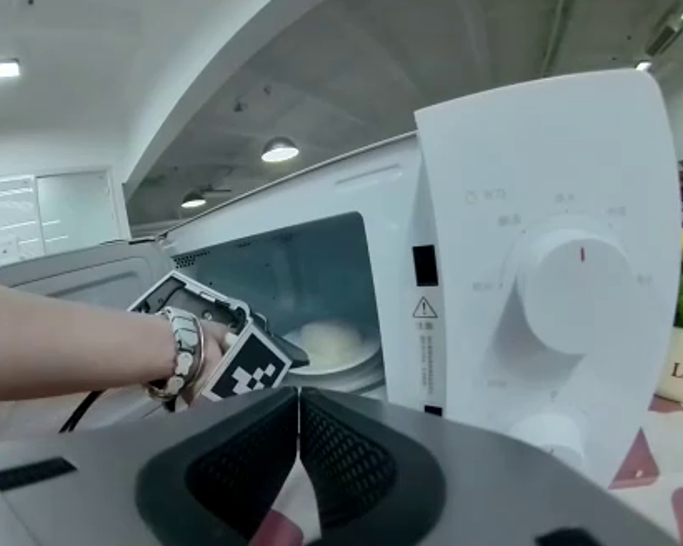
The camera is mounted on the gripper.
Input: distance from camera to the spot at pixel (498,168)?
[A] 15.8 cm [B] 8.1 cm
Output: [B]
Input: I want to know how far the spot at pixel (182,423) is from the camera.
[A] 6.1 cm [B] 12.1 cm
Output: [A]
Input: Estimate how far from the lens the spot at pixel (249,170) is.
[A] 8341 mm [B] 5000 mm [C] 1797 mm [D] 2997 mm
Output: [B]
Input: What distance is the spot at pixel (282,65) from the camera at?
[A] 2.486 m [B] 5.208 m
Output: [A]
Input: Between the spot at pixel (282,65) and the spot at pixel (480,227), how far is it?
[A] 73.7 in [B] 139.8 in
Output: [B]
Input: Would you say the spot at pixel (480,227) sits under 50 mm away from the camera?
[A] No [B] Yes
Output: [A]
